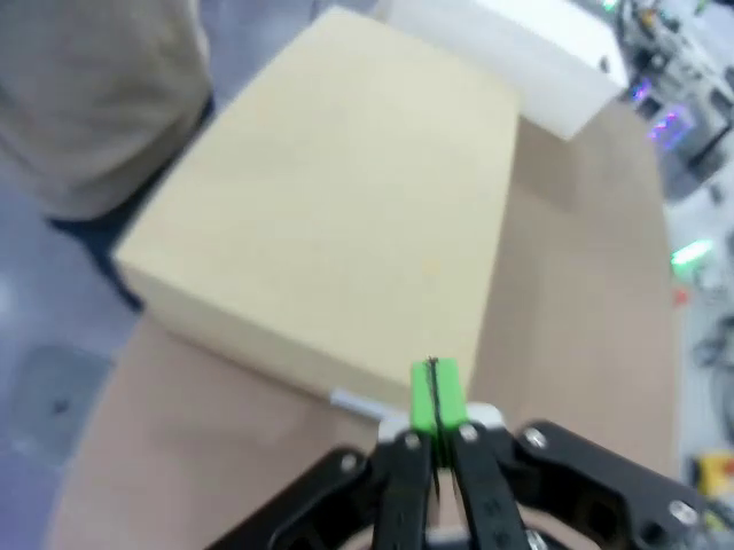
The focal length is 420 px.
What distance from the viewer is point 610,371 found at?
0.409 m

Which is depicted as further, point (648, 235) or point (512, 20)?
point (648, 235)

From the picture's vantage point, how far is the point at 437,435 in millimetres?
118

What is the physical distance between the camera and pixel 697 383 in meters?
0.614

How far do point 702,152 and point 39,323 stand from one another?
4.368 metres

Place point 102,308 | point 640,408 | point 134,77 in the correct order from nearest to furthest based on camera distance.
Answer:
point 134,77 < point 640,408 < point 102,308

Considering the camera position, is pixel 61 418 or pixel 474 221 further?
pixel 61 418

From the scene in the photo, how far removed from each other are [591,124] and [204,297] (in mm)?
690

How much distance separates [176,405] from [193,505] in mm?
81

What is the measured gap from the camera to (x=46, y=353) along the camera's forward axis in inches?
27.00

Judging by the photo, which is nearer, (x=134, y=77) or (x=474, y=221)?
(x=474, y=221)

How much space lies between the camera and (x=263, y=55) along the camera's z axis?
174.9 cm

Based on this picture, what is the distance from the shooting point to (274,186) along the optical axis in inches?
9.87

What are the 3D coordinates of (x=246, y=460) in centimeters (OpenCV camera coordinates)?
(-9.5, 13.7, 29.0)

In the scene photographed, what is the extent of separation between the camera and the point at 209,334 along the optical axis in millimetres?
269

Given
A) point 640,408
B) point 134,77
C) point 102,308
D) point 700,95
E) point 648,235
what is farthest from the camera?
point 700,95

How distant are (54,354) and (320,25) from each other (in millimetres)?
815

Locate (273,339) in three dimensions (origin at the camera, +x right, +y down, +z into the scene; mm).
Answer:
(-53, 32, 225)

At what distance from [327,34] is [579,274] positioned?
383mm

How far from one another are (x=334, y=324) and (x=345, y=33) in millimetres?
285

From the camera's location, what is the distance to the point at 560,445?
0.094 metres

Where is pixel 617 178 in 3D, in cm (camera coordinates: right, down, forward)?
(39.8, -16.7, 57.2)

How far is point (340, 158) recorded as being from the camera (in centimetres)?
27.4
